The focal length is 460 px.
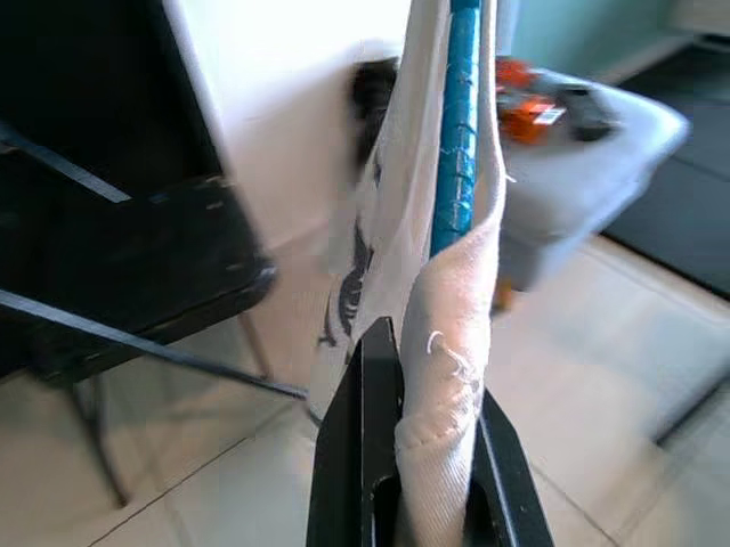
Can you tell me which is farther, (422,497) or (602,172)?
(602,172)

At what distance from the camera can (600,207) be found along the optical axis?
0.85 meters

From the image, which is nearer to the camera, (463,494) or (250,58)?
(463,494)

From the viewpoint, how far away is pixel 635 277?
112.5 cm

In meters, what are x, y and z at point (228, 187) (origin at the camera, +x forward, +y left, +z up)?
(0.875, 0.260, 0.152)

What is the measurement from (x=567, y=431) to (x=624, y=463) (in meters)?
0.10

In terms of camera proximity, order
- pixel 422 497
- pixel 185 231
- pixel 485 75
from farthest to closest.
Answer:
pixel 185 231
pixel 485 75
pixel 422 497

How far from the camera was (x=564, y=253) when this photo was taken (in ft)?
2.95

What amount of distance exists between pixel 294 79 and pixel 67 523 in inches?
37.49

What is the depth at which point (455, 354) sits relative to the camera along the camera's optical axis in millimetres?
67

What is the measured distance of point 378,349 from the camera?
0.08 meters

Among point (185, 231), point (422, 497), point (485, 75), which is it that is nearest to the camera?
point (422, 497)

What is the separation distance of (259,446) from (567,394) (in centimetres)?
61.9

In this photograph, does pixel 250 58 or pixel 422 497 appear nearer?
pixel 422 497

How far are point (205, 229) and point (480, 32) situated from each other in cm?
76.7

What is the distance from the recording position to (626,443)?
2.807 ft

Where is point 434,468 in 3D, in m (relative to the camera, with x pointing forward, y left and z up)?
(0.060, -0.009, -0.026)

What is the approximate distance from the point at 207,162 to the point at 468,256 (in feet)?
3.12

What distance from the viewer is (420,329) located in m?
0.07

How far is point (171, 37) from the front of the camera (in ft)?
2.55

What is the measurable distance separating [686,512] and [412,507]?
0.97 meters

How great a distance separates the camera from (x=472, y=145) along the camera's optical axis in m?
0.10

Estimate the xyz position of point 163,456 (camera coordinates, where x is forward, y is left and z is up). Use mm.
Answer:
(913, 401, -372)
